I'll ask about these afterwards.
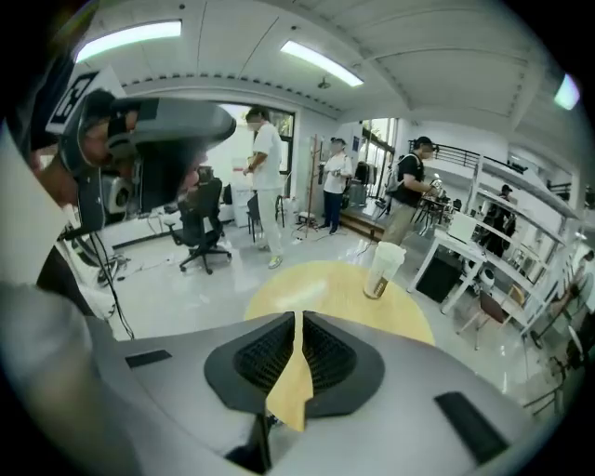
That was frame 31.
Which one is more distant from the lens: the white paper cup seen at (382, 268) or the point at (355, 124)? It would be the point at (355, 124).
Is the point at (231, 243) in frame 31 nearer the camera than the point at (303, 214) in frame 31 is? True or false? true
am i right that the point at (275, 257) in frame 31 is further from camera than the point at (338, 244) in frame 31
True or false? false
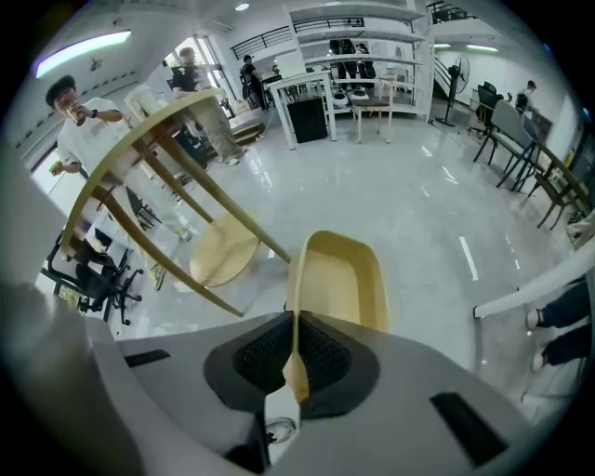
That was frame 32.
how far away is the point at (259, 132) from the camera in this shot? 2.2 m or so.
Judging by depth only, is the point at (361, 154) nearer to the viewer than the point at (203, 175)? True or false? false
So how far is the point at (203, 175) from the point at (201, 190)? The distance is about 1.8 m.
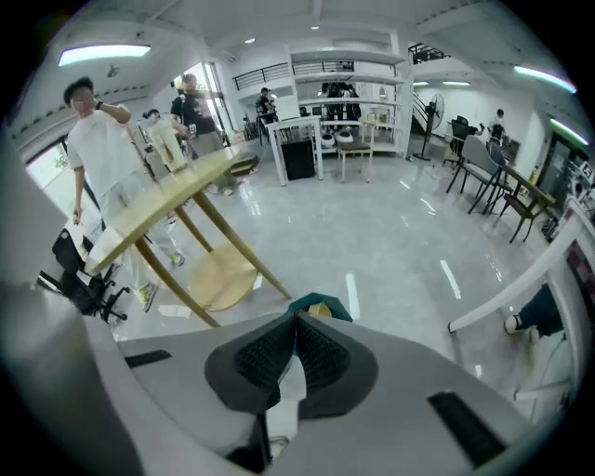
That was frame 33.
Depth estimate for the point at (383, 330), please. Close to 0.6 m.
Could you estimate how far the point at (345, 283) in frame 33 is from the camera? Estimated at 0.8 m.
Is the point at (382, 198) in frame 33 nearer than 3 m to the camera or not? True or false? true
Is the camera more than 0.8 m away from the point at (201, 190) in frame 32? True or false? true
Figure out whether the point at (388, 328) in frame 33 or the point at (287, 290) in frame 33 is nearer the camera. It looks like the point at (388, 328) in frame 33 is nearer.
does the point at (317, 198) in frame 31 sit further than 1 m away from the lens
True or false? true
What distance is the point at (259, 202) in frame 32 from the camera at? 1.1 m.
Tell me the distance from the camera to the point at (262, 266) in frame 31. Roughly 1.7 m.
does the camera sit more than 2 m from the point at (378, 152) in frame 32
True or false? false
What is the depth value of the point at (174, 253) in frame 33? Estimated at 1.1 m.
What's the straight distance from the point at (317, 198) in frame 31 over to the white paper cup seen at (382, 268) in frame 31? They're about 3.1 m apart.
